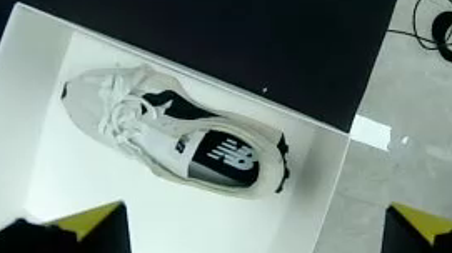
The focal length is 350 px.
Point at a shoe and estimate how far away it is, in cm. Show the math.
Pixel: (135, 110)
Endpoints: (155, 172), (192, 100)
Size in the image = √((192 - 155)² + (172 - 100)²) = 81 px
Real size ≈ 8.9 cm
Depth = focal length × real size / size in the image = 350 × 8.9 / 81 = 38.5 cm
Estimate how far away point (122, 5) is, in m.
0.455
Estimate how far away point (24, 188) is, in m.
0.434
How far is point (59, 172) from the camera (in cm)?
44.8
